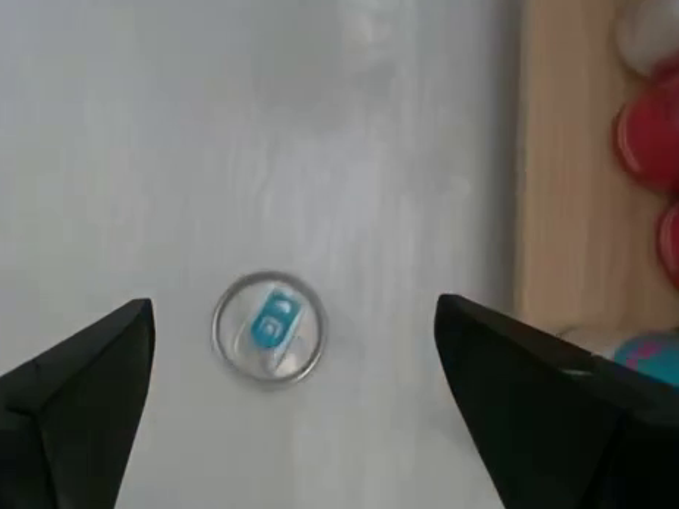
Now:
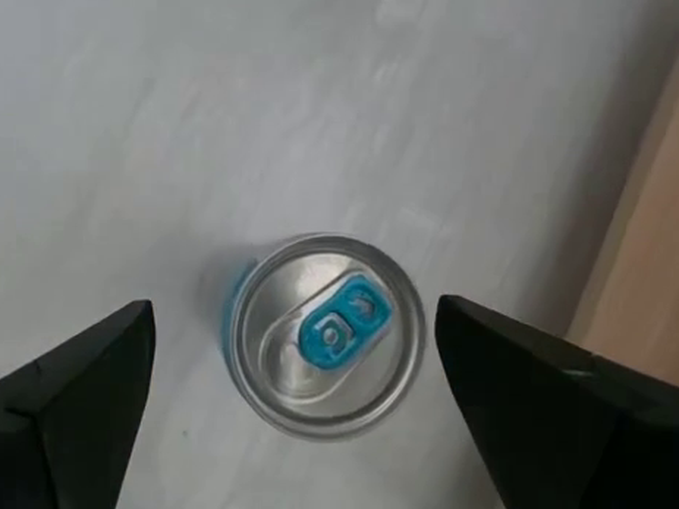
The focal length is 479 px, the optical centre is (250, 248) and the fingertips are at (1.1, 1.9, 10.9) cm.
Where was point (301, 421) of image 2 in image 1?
[269, 383]
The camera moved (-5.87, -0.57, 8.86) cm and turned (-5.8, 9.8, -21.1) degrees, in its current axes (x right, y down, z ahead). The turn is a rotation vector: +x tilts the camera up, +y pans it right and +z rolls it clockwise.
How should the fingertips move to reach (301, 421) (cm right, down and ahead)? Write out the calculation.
Match in image 1: (269, 383)
Lens distortion: small
Corrected for the turn = (269, 383) rotated by (5.8, -9.8, 21.1) degrees = (148, 318)
Disparity in x = 148 - 301 = -153 px
Pixels from centre = 148 - 250 = -102 px
Depth = (focal length * move right - pixels from centre * move ahead) / disparity = (479 * (-5.87) - (-102) * 8.86) / (-153) = (-2811.73 - (-903.72)) / (-153) = -1908.01 / (-153) = 12.5 cm
Right of the camera = (x - centre x) * depth / focal length = (301 - 250) * 12.5 / 479 = 1.3 cm
Down from the camera = (y - centre y) * depth / focal length = (421 - 248) * 12.5 / 479 = 4.5 cm
From the fingertips = (right, down, depth) - fingertips = (1.3, 4.5, 12.5) - (1.1, 1.9, 10.9) = (0.2, 2.6, 1.6) cm
Would closing now pinch that exact spot? no
